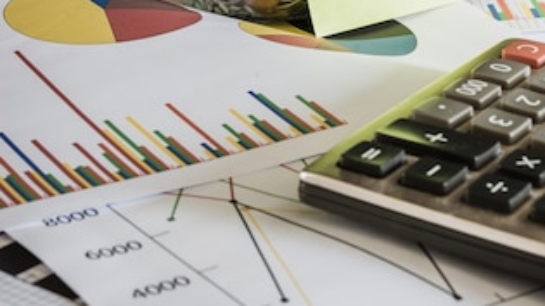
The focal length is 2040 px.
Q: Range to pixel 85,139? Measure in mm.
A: 718 mm
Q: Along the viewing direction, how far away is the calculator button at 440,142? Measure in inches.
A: 26.4 in
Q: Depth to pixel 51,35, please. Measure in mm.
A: 801 mm
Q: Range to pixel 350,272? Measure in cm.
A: 64.1 cm
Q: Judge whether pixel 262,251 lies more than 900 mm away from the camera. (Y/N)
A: N
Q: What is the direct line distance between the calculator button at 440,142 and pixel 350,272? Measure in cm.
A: 5.7 cm
